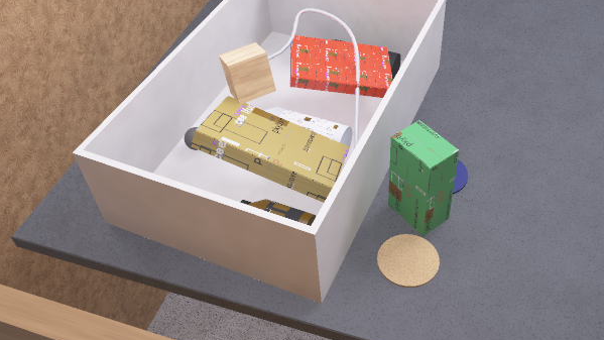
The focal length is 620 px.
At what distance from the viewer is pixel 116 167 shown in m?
0.912

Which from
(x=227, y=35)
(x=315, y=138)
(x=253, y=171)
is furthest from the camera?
(x=227, y=35)

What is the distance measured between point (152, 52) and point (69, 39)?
1.011 feet

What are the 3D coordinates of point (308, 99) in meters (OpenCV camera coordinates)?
(0.012, -0.141, 1.236)

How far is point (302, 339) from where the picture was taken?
5.780ft

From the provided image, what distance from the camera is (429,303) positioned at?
915 millimetres

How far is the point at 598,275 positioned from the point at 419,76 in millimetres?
451

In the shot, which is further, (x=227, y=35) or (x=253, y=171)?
(x=227, y=35)

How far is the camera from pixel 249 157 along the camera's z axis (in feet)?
3.050

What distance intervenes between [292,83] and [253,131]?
0.162m

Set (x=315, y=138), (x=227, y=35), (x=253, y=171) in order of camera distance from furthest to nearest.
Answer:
(x=227, y=35) → (x=315, y=138) → (x=253, y=171)

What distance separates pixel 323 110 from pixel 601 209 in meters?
0.526

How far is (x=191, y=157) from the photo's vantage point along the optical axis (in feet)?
3.769

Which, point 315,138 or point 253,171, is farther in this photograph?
point 315,138

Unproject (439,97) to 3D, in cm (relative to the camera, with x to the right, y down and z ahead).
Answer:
(27.2, -14.4, 121.6)

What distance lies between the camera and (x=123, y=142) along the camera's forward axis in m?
1.026

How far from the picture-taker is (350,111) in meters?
1.203

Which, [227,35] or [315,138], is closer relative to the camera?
[315,138]

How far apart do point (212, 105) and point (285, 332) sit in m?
0.806

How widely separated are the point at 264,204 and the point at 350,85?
0.913ft

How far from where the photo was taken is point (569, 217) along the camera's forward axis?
3.275 ft

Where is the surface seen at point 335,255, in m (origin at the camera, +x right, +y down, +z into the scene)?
(0.049, 0.127, 0.925)

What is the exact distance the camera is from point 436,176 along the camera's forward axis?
90.0 cm
